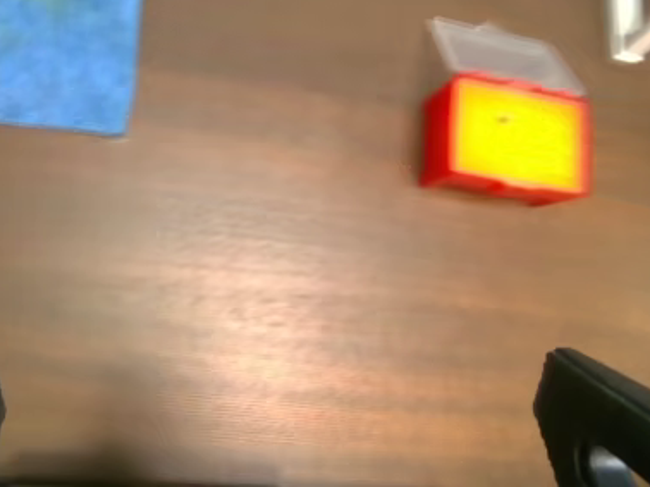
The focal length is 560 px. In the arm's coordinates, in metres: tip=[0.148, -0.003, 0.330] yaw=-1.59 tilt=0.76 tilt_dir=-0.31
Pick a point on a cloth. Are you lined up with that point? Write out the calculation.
Cloth: at (43, 23)
Spot straight below the gripper: (161, 333)
Error right in the image ≈ -0.113 m
Error up in the image ≈ 0.241 m
Image right, in the arm's axes = (cos(yaw), sin(yaw)) = (cos(-1.59), sin(-1.59)) = (-0.019, -1.000)
Image up, in the arm's axes = (-sin(yaw), cos(yaw)) = (1.000, -0.019)
Move = error right × image right + error up × image up = -0.113 × (-0.019, -1.000) + 0.241 × (1.000, -0.019) = (0.243, 0.108) m
Goal = tip + move = (0.148, -0.003) + (0.243, 0.108) = (0.391, 0.105) m
Length of the move = √(0.243² + 0.108²) = 0.266 m
Lined up (within 0.02 m)? 0.266 ≥ 0.02, so no
